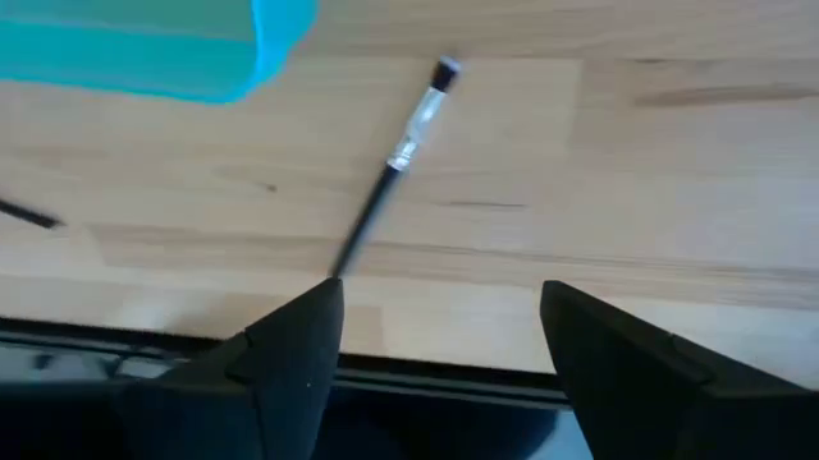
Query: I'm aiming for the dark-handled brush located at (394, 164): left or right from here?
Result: left
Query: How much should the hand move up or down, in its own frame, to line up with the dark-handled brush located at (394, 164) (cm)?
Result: up: 1.4
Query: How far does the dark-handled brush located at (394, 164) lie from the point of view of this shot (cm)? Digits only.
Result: 19.5
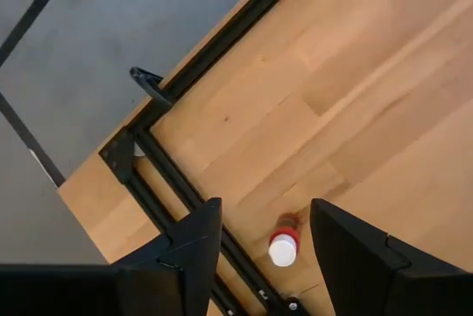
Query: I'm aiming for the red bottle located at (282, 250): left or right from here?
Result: right
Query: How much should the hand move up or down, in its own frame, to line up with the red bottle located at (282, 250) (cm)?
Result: down: 12.5
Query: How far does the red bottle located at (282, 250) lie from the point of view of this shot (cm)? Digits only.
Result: 28.2
